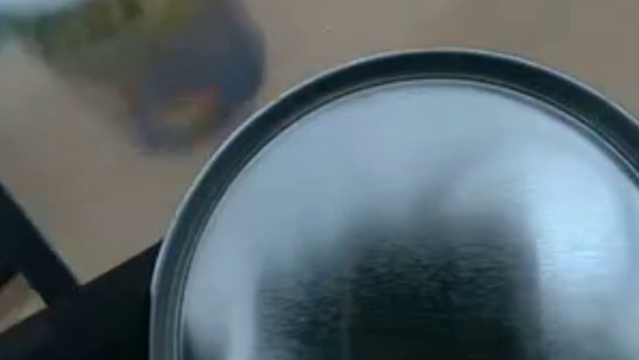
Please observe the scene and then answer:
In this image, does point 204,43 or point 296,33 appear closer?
point 204,43

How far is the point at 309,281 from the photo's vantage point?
0.294ft

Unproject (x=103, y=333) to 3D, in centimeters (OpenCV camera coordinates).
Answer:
(-2.2, 1.6, 7.3)

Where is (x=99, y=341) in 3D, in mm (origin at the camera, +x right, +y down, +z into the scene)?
(-22, 16, 71)

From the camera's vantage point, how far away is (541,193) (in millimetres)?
89

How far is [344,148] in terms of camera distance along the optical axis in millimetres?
96

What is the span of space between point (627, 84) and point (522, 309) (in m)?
0.179

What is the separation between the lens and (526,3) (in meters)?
0.250

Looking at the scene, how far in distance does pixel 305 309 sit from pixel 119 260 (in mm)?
172

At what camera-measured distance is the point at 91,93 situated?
21.2cm

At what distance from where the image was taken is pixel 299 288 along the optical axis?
3.52 inches

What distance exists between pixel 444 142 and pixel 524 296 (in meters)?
0.023

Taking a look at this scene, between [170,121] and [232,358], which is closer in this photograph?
[232,358]

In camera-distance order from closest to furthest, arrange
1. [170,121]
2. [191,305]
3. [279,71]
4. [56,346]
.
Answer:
1. [56,346]
2. [191,305]
3. [170,121]
4. [279,71]

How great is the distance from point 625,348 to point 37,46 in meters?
0.162

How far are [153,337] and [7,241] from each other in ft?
0.514

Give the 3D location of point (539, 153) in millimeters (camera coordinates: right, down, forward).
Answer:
(29, -4, 91)

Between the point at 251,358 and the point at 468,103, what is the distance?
4.4 centimetres

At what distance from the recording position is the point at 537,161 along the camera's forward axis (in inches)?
3.56

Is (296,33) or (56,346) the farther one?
(296,33)

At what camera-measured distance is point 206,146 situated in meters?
0.254

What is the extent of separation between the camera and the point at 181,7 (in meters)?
0.189

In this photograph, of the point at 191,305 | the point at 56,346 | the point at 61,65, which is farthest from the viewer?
the point at 61,65
